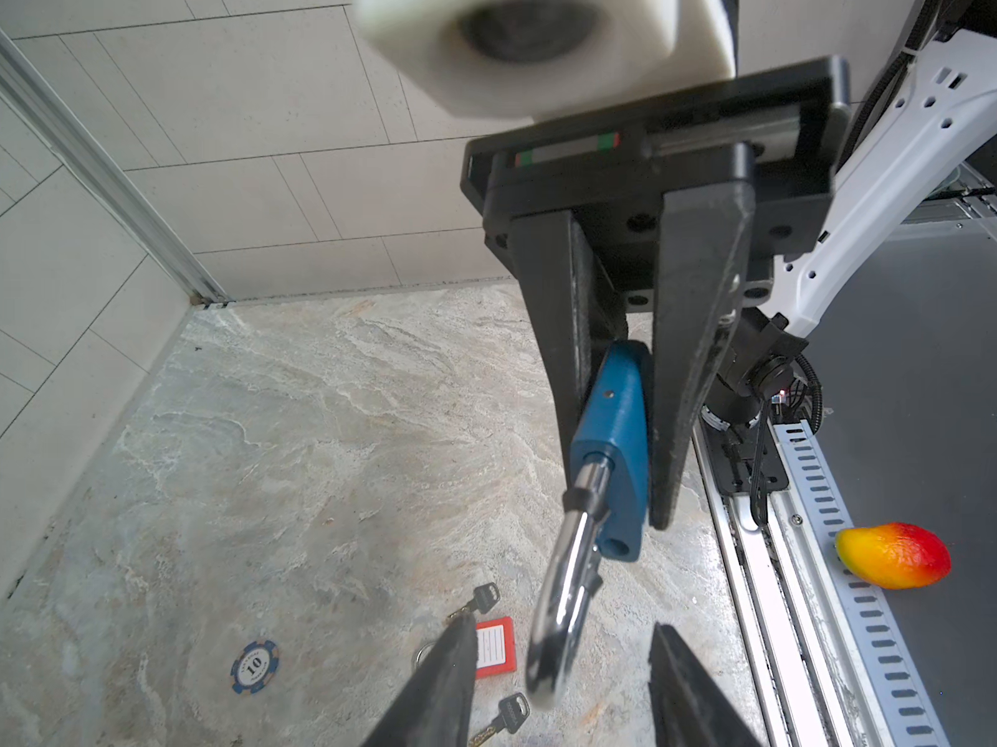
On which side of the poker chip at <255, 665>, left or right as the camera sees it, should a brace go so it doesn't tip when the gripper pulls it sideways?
right
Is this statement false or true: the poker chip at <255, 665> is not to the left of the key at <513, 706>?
false
